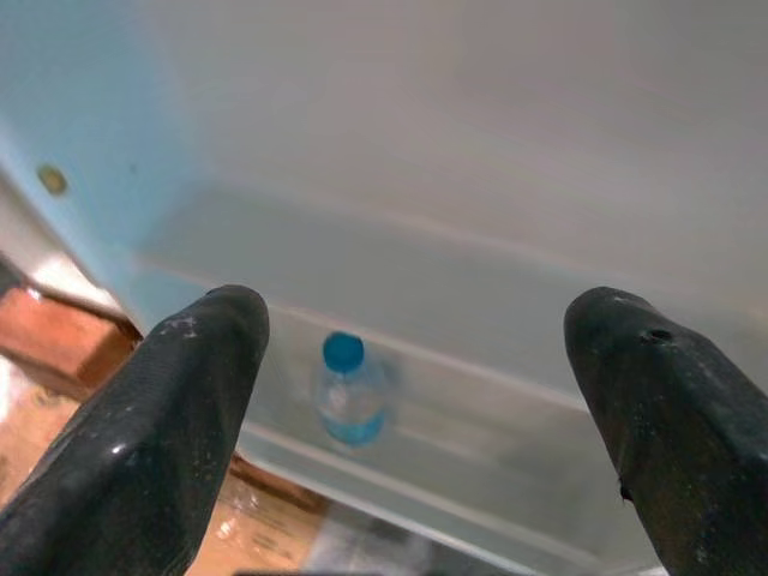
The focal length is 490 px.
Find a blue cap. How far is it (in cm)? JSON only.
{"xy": [342, 348], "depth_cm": 38.2}
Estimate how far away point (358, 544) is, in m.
0.748
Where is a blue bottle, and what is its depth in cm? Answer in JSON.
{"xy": [351, 396], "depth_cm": 46.1}
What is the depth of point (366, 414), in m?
0.465
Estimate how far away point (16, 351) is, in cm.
71.9
